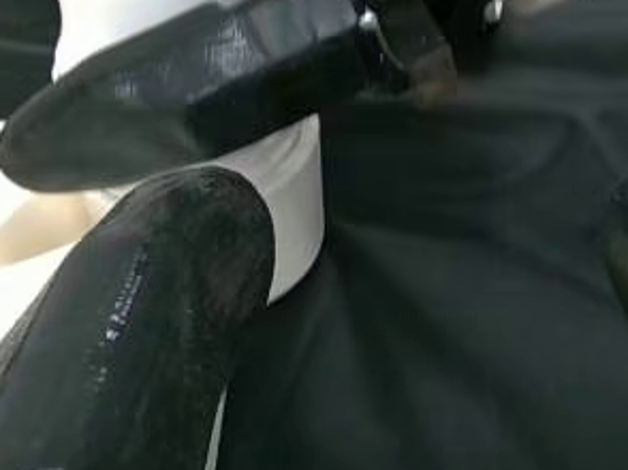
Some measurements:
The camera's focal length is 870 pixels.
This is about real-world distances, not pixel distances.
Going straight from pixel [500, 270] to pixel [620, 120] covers 6.7 cm.
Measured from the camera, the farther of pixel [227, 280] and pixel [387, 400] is pixel [387, 400].
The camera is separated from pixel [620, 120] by 24.0 cm.
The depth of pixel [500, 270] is 20.7 cm.
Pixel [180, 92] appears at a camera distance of 13.6 cm.
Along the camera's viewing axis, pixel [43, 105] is 14.4 cm out.
